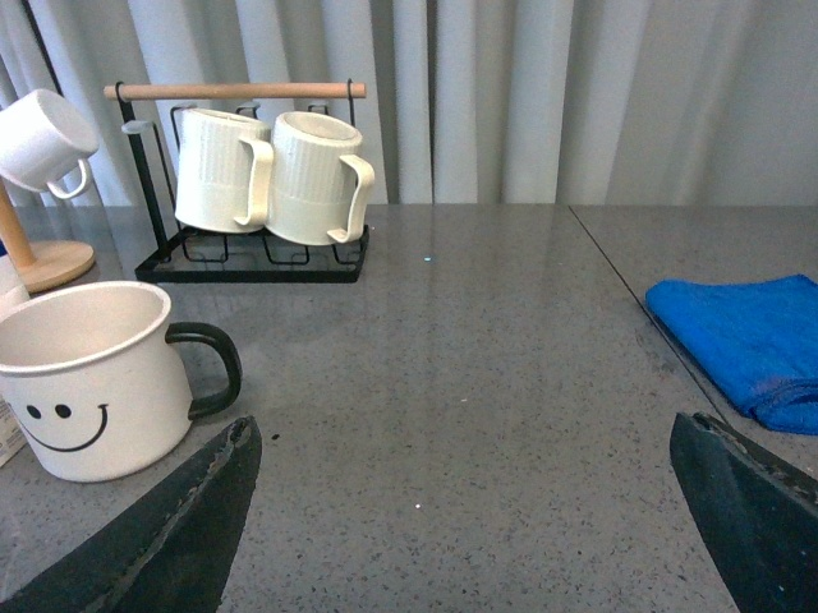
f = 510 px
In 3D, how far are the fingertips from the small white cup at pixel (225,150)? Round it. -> 0.40 m
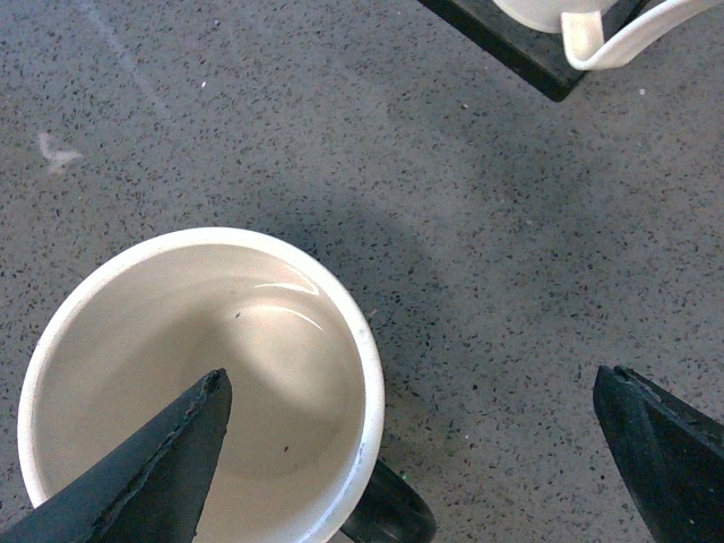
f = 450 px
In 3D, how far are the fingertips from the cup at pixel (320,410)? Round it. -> 0.11 m
